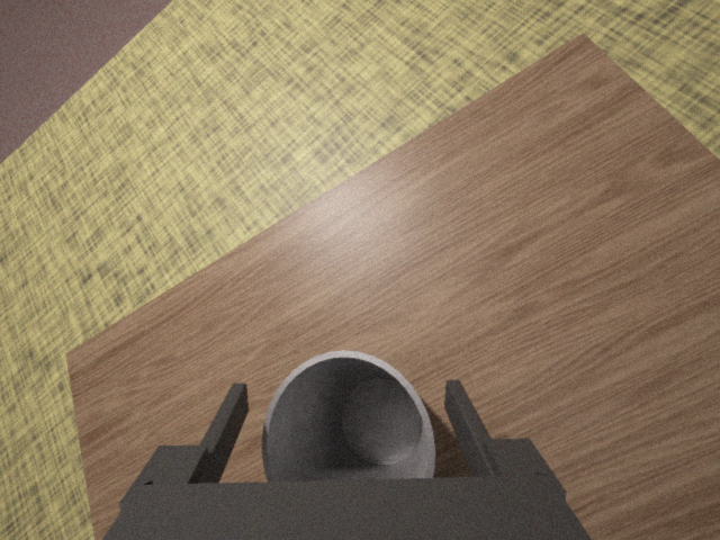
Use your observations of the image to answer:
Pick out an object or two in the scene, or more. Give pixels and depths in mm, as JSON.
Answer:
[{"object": "cup", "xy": [347, 423], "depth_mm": 235}]

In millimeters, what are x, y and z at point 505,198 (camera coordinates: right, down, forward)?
(99, -49, 246)

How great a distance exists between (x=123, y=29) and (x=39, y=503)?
2.048 m

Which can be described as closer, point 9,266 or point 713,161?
point 713,161

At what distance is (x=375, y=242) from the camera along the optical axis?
0.265 metres

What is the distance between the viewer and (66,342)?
32.8 centimetres

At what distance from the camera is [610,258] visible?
21.9 centimetres

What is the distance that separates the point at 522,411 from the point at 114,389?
0.312 meters

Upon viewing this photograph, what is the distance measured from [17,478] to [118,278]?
0.185m

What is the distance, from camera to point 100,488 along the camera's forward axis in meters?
0.279

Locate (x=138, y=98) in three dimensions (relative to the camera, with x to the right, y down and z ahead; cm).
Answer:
(-23.6, -18.3, 38.5)

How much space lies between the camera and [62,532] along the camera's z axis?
28.1 cm

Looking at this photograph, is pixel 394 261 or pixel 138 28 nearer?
pixel 394 261

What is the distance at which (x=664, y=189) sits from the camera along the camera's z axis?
22.0 centimetres

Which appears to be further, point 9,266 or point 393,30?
point 9,266

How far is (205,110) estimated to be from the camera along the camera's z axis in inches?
13.84

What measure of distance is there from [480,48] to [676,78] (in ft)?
0.428

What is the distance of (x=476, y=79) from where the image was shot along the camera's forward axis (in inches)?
10.88
